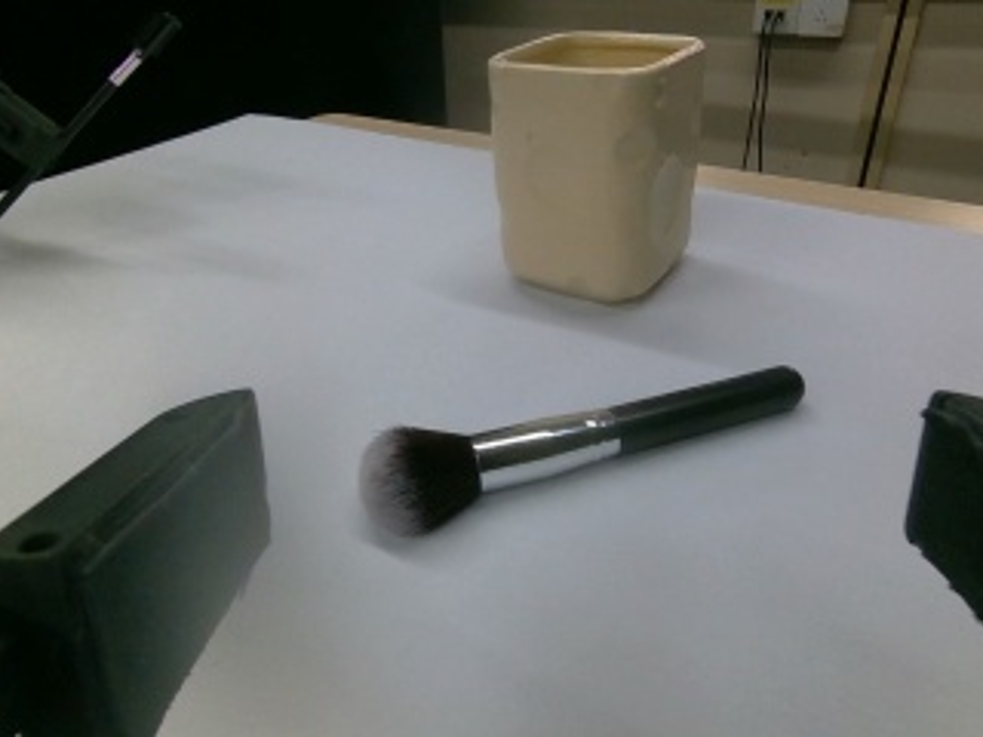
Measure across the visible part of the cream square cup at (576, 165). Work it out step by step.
Physical span ≈ 9.6 cm
Endpoints: (496, 165), (695, 165)
Apparent span = 695 − 496 = 199 px
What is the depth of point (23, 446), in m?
0.266
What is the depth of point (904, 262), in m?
0.348
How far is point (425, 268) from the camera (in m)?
0.373
